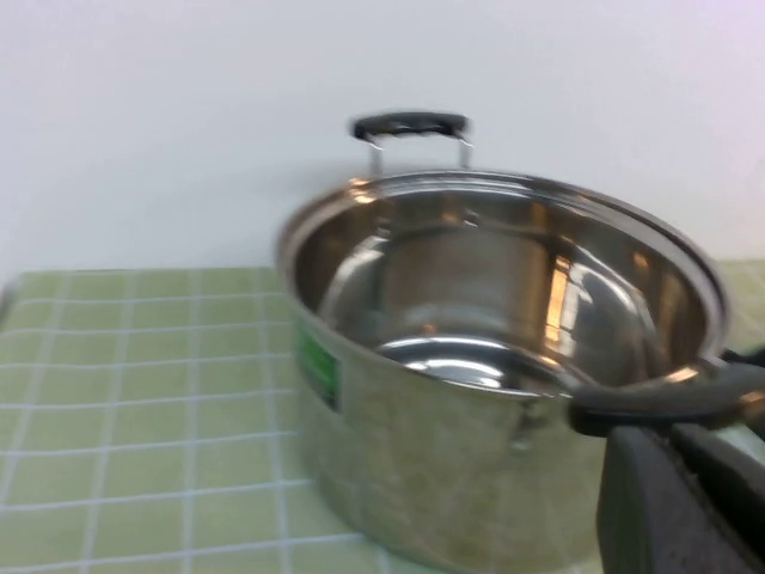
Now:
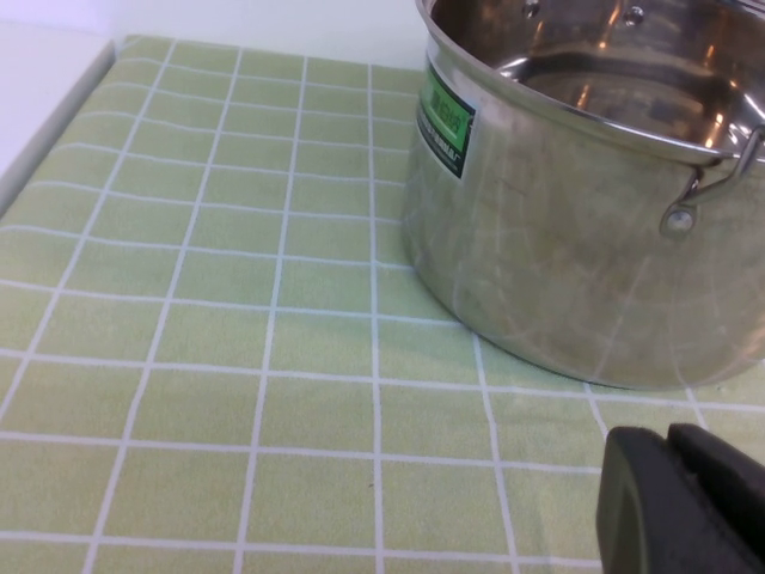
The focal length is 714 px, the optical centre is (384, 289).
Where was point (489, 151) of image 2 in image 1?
[357, 396]
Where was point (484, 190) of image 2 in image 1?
[360, 426]
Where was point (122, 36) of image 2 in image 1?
[18, 276]
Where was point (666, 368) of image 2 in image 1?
[546, 551]
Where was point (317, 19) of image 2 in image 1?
[203, 236]
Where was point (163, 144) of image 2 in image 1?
[66, 389]
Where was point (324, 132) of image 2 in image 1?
[221, 346]
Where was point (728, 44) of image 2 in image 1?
[553, 237]
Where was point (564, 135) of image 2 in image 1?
[413, 387]
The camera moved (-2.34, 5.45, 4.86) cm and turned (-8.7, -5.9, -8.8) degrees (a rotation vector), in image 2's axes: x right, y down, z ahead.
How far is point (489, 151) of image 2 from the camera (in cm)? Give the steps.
In image 1: (357, 396)
Lens distortion: small
With the camera's turn undone = (357, 396) rotated by (8.7, 5.9, 8.8) degrees = (423, 287)
Parallax in y = 287 - 151 = 136 px
Pixels from centre = 287 - 289 = -2 px
Depth = (focal length × move down - pixels from centre × move ahead) / parallax = (714 × 5.45 - (-2) × 4.86) / 136 = (3891.3 - (-9.72)) / 136 = 3901.02 / 136 = 28.7 cm
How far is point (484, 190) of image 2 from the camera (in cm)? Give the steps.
In image 1: (360, 426)
Lens distortion: small
With the camera's turn undone = (360, 426) rotated by (8.7, 5.9, 8.8) degrees = (421, 317)
Parallax in y = 317 - 190 = 127 px
Pixels from centre = 317 - 289 = 28 px
Depth = (focal length × move down - pixels from centre × move ahead) / parallax = (714 × 5.45 - 28 × 4.86) / 127 = (3891.3 - 136.08) / 127 = 3755.22 / 127 = 29.6 cm
